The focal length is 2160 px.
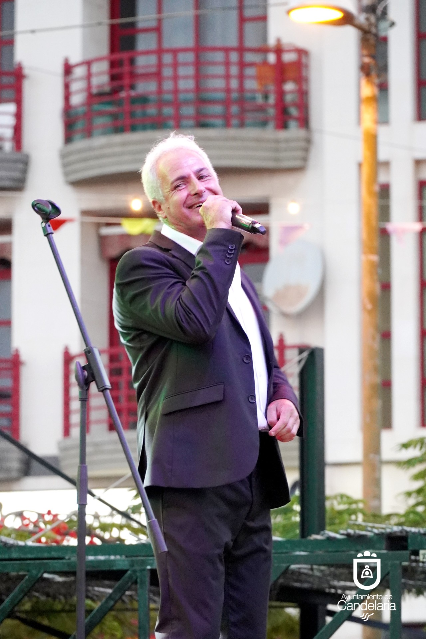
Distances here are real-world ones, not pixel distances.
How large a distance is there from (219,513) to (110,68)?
59.4 feet

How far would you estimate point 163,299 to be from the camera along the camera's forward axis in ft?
16.6

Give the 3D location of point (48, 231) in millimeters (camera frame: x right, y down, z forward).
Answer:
(-440, -234, 5777)

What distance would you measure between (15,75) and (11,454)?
12.7 ft

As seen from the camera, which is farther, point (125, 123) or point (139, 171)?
point (125, 123)

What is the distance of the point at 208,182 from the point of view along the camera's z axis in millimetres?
5414

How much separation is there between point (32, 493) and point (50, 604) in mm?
5982

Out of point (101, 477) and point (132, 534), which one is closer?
point (132, 534)

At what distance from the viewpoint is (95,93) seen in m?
21.9

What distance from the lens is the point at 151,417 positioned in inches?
203

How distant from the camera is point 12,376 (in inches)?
850

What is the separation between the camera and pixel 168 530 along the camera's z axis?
16.3 feet

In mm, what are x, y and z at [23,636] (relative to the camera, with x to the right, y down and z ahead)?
(-1080, 1805, 12305)

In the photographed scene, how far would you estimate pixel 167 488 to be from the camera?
502 cm

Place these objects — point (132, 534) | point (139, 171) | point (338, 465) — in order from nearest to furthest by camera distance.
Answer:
point (139, 171), point (132, 534), point (338, 465)

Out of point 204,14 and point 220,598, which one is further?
point 204,14

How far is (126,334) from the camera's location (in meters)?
5.40

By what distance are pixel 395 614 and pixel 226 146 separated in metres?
13.1

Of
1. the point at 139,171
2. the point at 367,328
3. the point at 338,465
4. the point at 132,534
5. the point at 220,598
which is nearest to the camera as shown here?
the point at 220,598

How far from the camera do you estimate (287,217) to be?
2087 cm

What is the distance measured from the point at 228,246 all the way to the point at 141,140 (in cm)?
1610

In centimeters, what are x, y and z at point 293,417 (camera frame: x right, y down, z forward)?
(19, 24, 524)

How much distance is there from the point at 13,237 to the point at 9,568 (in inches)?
545
